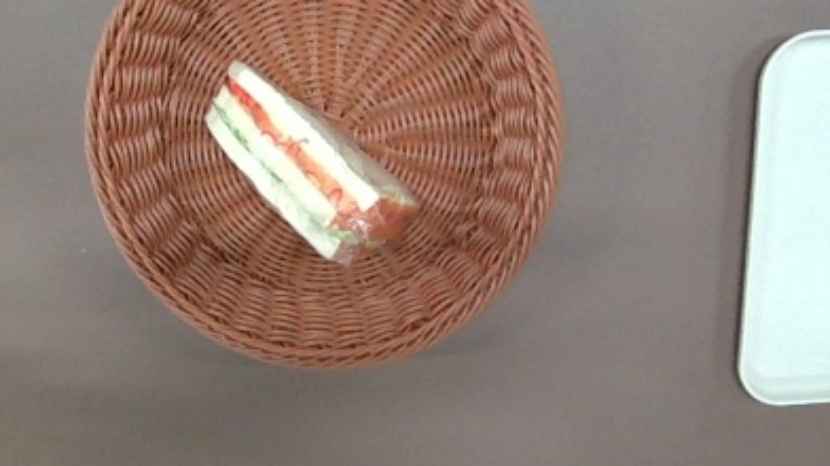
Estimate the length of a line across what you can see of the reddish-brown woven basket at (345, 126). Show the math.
Real size ≈ 28.8 cm
Endpoints: (87, 126), (560, 126)
Size in the image = 560 − 87 = 473 px
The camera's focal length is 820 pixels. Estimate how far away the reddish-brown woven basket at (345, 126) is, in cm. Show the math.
Depth = focal length × real size ÷ size in the image = 820 × 28.8 ÷ 473 = 49.9 cm
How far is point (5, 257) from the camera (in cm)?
57.6
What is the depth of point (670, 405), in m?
0.62
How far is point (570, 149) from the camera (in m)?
0.56
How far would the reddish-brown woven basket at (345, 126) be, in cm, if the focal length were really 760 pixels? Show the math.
Depth = focal length × real size ÷ size in the image = 760 × 28.8 ÷ 473 = 46.3 cm
